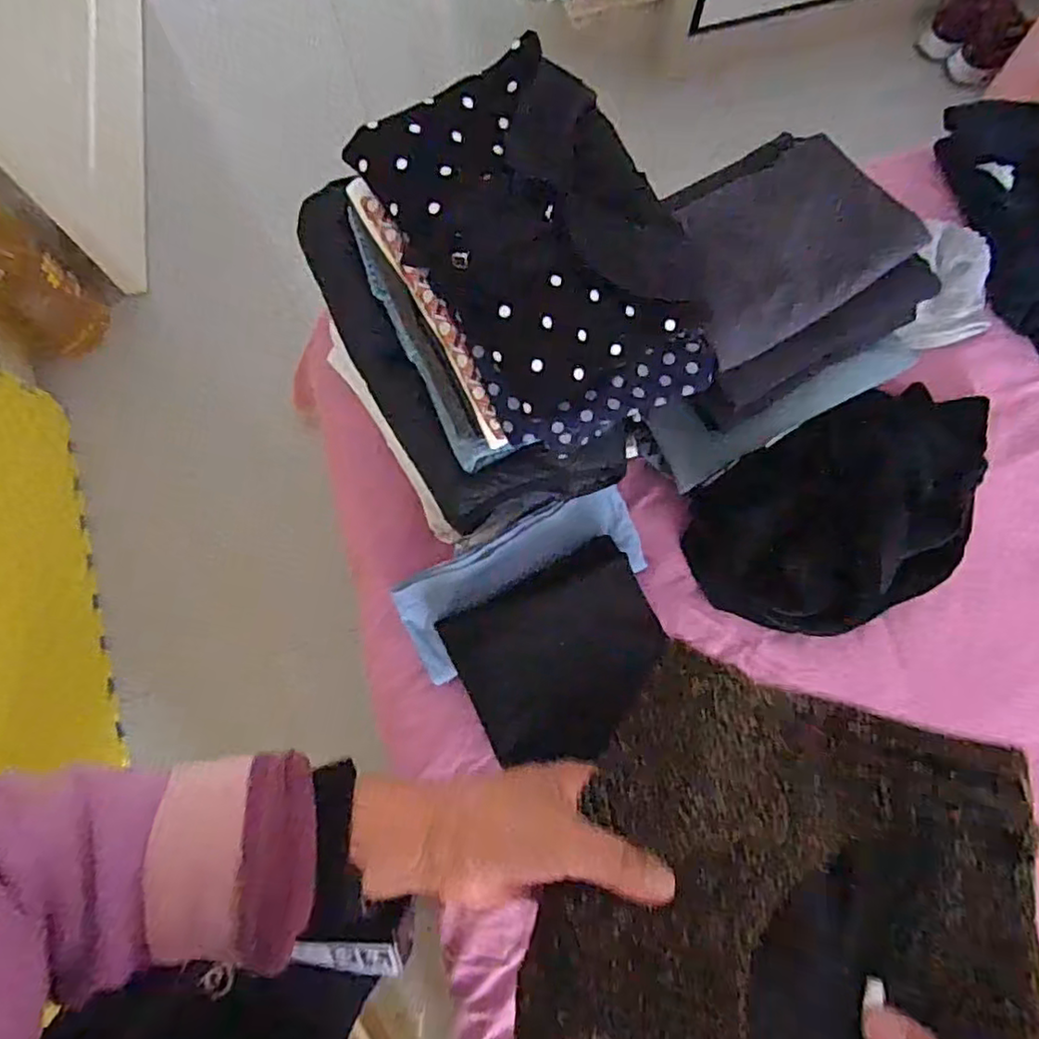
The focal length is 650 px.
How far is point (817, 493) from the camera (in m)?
0.633
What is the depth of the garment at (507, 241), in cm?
50.9
